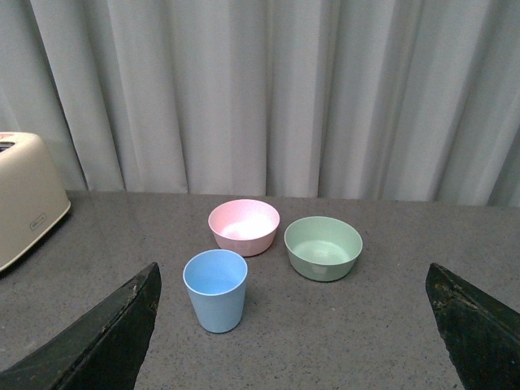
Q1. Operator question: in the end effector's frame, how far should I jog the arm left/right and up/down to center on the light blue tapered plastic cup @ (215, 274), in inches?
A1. It's 3 in to the left and 9 in down in the gripper's frame.

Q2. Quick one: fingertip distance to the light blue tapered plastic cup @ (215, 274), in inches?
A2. Estimated at 14 in.

